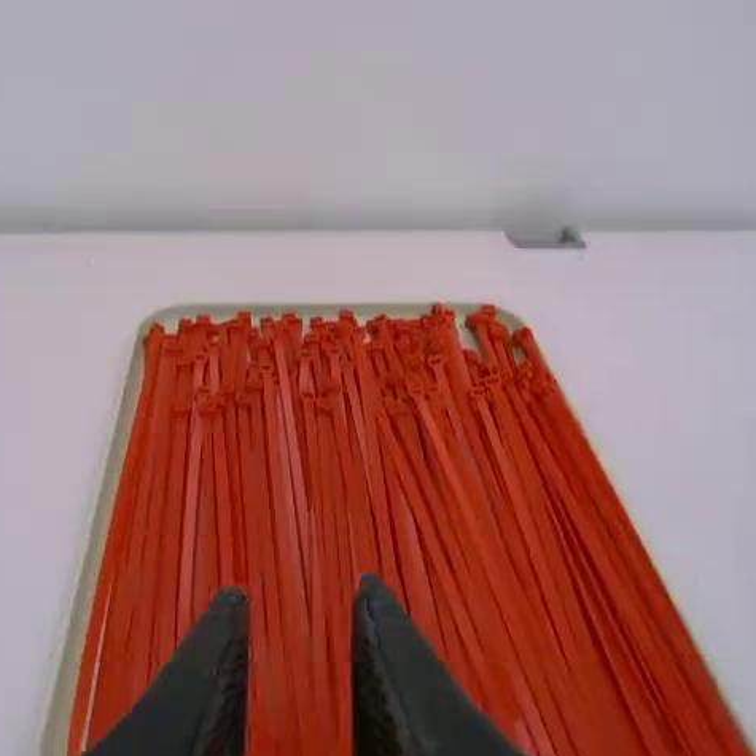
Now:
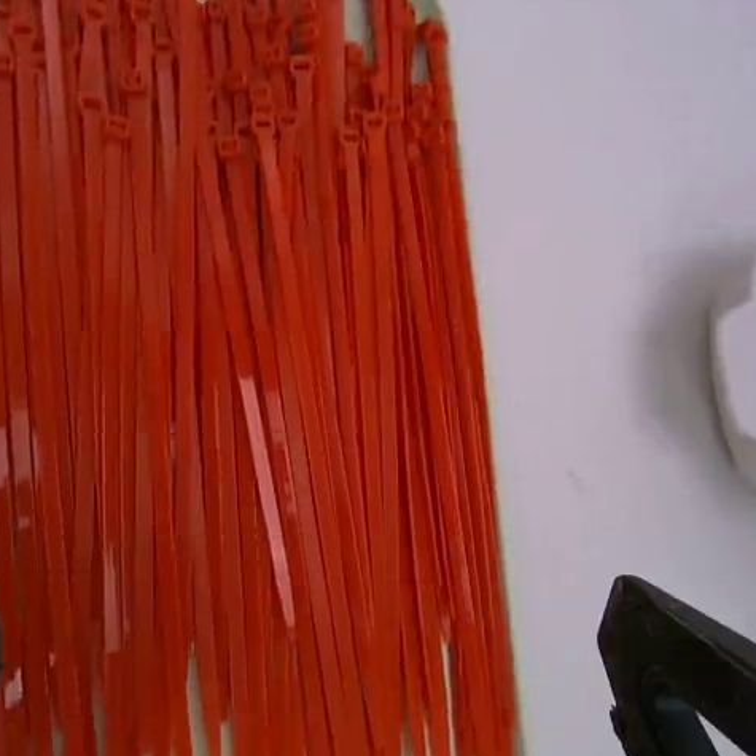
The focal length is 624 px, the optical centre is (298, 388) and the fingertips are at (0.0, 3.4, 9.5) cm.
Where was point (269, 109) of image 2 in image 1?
[419, 385]
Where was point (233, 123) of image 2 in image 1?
[396, 398]
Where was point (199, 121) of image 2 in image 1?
[375, 399]
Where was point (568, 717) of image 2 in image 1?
out of view
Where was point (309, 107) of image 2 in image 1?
[445, 380]
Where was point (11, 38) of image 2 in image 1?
[260, 373]
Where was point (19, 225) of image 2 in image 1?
[267, 465]
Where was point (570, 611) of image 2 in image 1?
out of view
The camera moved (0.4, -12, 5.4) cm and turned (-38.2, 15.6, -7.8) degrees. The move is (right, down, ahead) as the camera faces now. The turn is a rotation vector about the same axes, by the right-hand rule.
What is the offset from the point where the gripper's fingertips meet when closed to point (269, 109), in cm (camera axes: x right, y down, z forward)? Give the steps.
In image 1: (419, 385)
Lens distortion: small
Corrected for the turn = (419, 385) rotated by (38.2, -15.6, 7.8) degrees = (283, -94)
Shift in y = -94 - 109 = -203 px
Pixels from centre = -94 - 388 = -482 px
Depth = (focal length × move down - pixels from centre × move ahead) / shift = (624 × (-12) - (-482) × 5.4) / (-203) = (-7488 - (-2602.8)) / (-203) = -4885.2 / (-203) = 24.1 cm
Right of the camera = (x - centre x) × depth / focal length = (269 - 298) × 24.1 / 624 = -1.1 cm
Down from the camera = (y - centre y) × depth / focal length = (109 - 388) × 24.1 / 624 = -10.8 cm
Offset = (right, down, depth) - fingertips = (-1.1, -10.8, 24.1) - (0.0, 3.4, 9.5) = (-1.1, -14.2, 14.6) cm
If I closed now, would that point be between the fingertips? no
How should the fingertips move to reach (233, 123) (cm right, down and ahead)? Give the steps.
In image 1: (396, 398)
Lens distortion: small
Corrected for the turn = (396, 398) rotated by (38.2, -15.6, 7.8) degrees = (253, -82)
Shift in y = -82 - 123 = -205 px
Pixels from centre = -82 - 388 = -470 px
Depth = (focal length × move down - pixels from centre × move ahead) / shift = (624 × (-12) - (-470) × 5.4) / (-205) = (-7488 - (-2538)) / (-205) = -4950 / (-205) = 24.1 cm
Right of the camera = (x - centre x) × depth / focal length = (233 - 298) × 24.1 / 624 = -2.5 cm
Down from the camera = (y - centre y) × depth / focal length = (123 - 388) × 24.1 / 624 = -10.2 cm
Offset = (right, down, depth) - fingertips = (-2.5, -10.2, 24.1) - (0.0, 3.4, 9.5) = (-2.5, -13.6, 14.6) cm
If I closed now, would that point be between the fingertips? no
